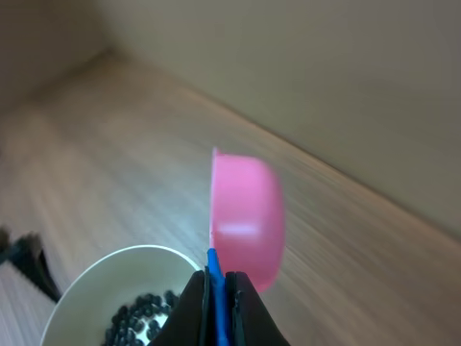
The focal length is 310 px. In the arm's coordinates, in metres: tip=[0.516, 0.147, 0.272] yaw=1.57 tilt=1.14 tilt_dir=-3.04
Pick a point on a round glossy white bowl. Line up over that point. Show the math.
Round glossy white bowl: at (142, 269)
Spot straight below the gripper: (220, 286)
Error right in the image ≈ -0.136 m
Error up in the image ≈ 0.102 m
Image right, in the arm's axes = (cos(yaw), sin(yaw)) = (cos(1.57), sin(1.57)) = (0.001, 1.000)
Image up, in the arm's axes = (-sin(yaw), cos(yaw)) = (-1.000, 0.001)
Move = error right * image right + error up * image up = -0.136 * (0.001, 1.000) + 0.102 * (-1.000, 0.001) = (-0.102, -0.136) m
Target = tip + move = (0.516, 0.147) + (-0.102, -0.136) = (0.414, 0.011) m
Length of the move = sqrt((-0.102)^2 + (-0.136)^2) = 0.170 m
Already lined up (within 0.02 m)? 0.170 >= 0.02, so no
